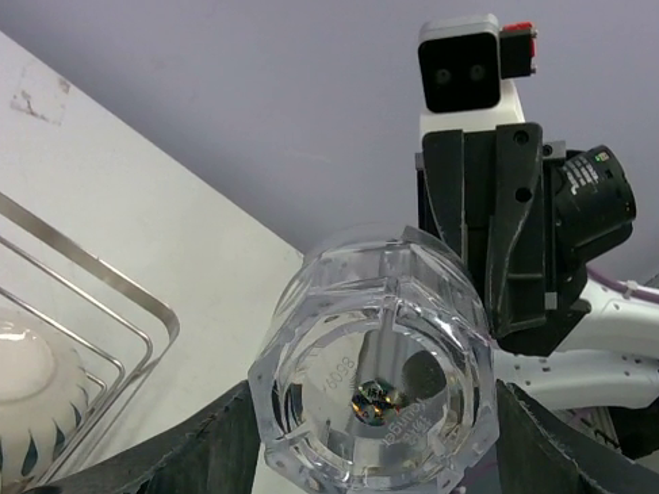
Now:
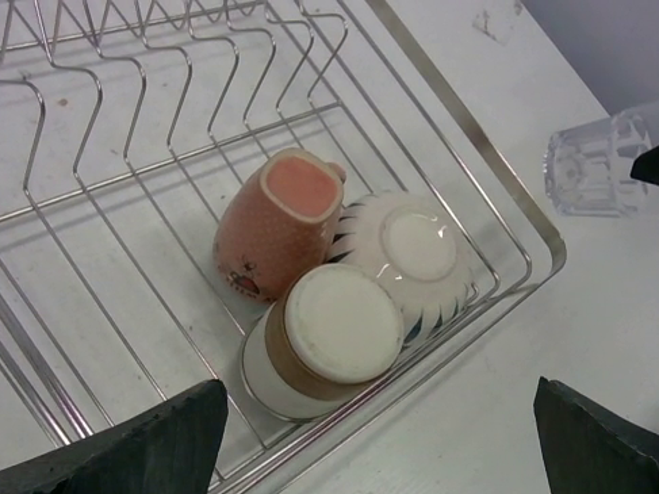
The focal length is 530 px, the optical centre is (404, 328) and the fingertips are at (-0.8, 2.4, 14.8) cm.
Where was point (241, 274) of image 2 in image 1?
out of view
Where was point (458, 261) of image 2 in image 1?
[59, 364]
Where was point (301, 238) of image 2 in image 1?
out of view
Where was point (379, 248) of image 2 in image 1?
out of view
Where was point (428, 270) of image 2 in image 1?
[20, 386]
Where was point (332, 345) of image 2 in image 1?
out of view
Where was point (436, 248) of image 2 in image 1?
[22, 358]
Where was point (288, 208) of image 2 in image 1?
out of view
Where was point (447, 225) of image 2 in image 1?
[31, 329]
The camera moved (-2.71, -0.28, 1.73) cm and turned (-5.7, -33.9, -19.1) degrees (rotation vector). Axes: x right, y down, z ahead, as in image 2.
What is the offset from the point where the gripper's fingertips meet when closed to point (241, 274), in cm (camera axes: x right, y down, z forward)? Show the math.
Match in image 1: out of view, so can't triangulate
Estimated depth ≈ 31.3 cm
Right of the camera = (x - centre x) · depth / focal length = (241 - 404) · 31.3 / 530 = -9.6 cm
Down from the camera = (y - centre y) · depth / focal length = (274 - 328) · 31.3 / 530 = -3.2 cm
From the fingertips = (right, down, depth) - fingertips = (-9.6, -3.2, 31.3) - (-0.8, 2.4, 14.8) = (-8.8, -5.6, 16.5) cm
Between the fingers? no
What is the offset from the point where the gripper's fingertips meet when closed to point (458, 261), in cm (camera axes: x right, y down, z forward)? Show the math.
Match in image 1: (59, 364)
Lens distortion: small, but the point shifts too little to triangulate reliably
Estimated depth ≈ 35.8 cm
Right of the camera = (x - centre x) · depth / focal length = (458 - 404) · 35.8 / 530 = 3.6 cm
Down from the camera = (y - centre y) · depth / focal length = (261 - 328) · 35.8 / 530 = -4.5 cm
From the fingertips = (right, down, depth) - fingertips = (3.6, -4.5, 35.8) - (-0.8, 2.4, 14.8) = (4.4, -6.9, 21.0) cm
Between the fingers? no
